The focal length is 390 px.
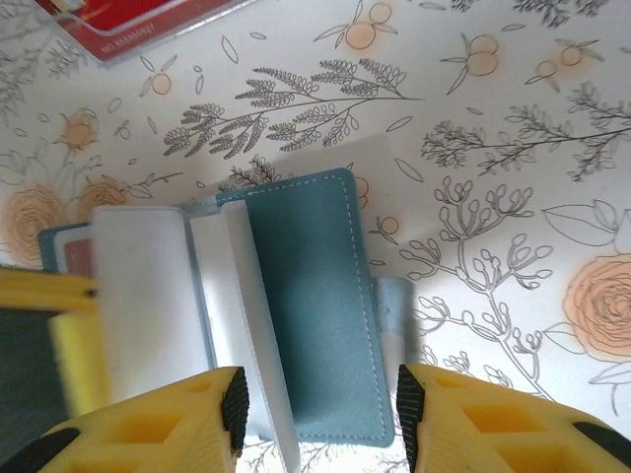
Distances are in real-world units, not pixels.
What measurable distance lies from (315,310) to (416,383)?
0.240 ft

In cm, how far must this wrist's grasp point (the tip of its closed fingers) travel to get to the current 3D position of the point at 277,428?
5.9

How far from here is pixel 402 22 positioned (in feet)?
0.488

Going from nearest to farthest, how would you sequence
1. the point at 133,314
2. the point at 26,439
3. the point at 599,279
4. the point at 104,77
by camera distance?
the point at 26,439 → the point at 133,314 → the point at 599,279 → the point at 104,77

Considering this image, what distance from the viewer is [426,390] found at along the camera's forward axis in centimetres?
7.5

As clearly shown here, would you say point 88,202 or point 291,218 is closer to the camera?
point 291,218

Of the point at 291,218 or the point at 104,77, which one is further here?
the point at 104,77

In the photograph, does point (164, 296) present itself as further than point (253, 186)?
No

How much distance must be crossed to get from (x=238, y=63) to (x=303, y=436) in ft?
0.520

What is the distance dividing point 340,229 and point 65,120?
0.476 ft

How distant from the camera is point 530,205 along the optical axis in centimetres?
14.4

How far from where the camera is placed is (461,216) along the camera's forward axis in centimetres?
14.9

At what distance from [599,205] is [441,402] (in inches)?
4.50

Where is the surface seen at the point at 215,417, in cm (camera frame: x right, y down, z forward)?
(-1.8, 3.2, 6.8)

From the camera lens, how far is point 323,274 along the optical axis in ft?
0.482

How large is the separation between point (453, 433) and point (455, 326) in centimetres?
9.8

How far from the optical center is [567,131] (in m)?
0.140

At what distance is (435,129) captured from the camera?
14.9cm

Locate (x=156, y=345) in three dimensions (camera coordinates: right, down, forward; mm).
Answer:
(-52, 35, 122)

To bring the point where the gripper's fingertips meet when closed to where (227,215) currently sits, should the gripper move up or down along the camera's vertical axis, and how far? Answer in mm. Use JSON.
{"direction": "up", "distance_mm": 43}

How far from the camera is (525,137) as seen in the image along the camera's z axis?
5.62 inches

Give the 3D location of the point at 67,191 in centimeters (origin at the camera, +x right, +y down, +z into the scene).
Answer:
(-12.2, -2.2, 18.5)

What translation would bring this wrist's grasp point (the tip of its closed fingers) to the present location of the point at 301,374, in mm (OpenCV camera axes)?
(-8, 20, 60)

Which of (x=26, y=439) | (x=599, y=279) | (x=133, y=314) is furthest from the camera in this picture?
(x=599, y=279)

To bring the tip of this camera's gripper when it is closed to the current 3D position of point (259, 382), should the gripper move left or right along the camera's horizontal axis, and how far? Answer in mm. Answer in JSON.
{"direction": "left", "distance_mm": 22}

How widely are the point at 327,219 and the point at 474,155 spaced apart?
0.062 m

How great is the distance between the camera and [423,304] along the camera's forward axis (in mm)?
155
